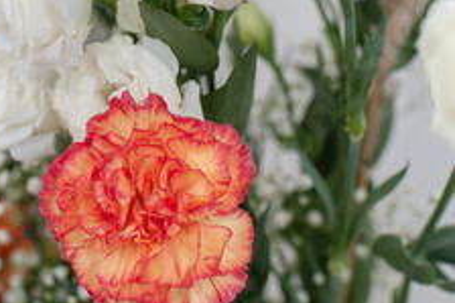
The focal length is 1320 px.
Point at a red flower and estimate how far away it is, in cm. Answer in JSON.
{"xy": [153, 212], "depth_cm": 41.8}
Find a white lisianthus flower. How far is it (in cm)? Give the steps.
Location: (118, 78)
Endpoints: (53, 92), (177, 70)
Apparent size = √((177 - 53)² + (92 - 70)²) = 126 px
Real size ≈ 4.3 cm
Depth = focal length · real size / apparent size = 1320 · 4.3 / 126 = 45.0 cm
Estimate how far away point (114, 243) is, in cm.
42.2
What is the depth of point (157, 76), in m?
0.45
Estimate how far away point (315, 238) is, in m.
0.61
